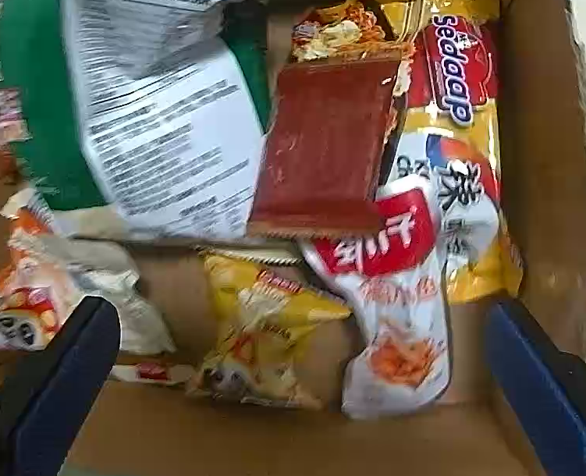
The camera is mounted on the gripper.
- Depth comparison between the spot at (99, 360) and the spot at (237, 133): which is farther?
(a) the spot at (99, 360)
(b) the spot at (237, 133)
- b
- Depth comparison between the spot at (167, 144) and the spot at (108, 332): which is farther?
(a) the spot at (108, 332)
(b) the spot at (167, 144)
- b
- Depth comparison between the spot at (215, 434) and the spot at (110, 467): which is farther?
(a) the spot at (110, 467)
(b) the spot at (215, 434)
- b
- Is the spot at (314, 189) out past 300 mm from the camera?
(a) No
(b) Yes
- a
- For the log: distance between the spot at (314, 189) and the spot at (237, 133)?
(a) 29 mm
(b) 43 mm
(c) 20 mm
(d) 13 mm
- b
